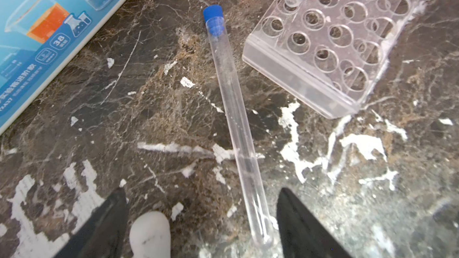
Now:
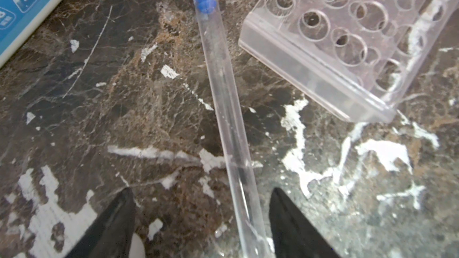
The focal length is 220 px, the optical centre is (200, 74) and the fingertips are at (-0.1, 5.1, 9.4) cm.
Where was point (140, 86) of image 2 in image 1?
[163, 94]
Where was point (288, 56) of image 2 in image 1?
[282, 68]
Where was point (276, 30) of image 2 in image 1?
[270, 47]
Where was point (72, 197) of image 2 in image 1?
[108, 186]
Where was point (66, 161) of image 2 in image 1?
[103, 156]
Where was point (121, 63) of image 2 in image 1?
[148, 76]
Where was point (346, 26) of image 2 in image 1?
[327, 44]
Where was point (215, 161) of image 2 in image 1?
[226, 154]
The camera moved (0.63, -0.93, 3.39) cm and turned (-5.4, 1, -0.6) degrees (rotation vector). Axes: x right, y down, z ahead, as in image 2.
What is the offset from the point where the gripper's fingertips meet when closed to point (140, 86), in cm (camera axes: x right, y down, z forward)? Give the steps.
Match in image 1: (163, 94)
Lens distortion: small
Without the rotation = (163, 94) rotated by (5.4, -1, 0.6) degrees = (159, 73)
Parallax in x = 159 - 140 = 19 px
Pixels from centre = 159 - 200 = -41 px
Depth = (focal length * move right - pixels from centre * move ahead) / parallax = (220 * 0.63 - (-41) * 3.39) / 19 = (138.6 - (-138.99)) / 19 = 277.59 / 19 = 14.6 cm
Right of the camera = (x - centre x) * depth / focal length = (140 - 200) * 14.6 / 220 = -4.0 cm
Down from the camera = (y - centre y) * depth / focal length = (86 - 74) * 14.6 / 220 = 0.8 cm
Offset = (right, down, depth) - fingertips = (-4.0, 0.8, 14.6) - (-0.1, 5.1, 9.4) = (-3.9, -4.3, 5.2) cm
Is that point where the fingertips would close? no
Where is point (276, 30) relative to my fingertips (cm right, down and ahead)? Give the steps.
Match in image 1: (270, 47)
Lens distortion: small
Without the rotation = (270, 47) rotated by (5.4, -1, 0.6) degrees = (267, 27)
Parallax in x = 267 - 276 = -9 px, too small to triangulate
Depth ~ 10.4 cm
Right of the camera = (x - centre x) * depth / focal length = (276 - 200) * 10.4 / 220 = 3.6 cm
Down from the camera = (y - centre y) * depth / focal length = (30 - 74) * 10.4 / 220 = -2.1 cm
Offset = (right, down, depth) - fingertips = (3.6, -2.1, 10.4) - (-0.1, 5.1, 9.4) = (3.7, -7.2, 1.0) cm
Is that point where the fingertips would close? no
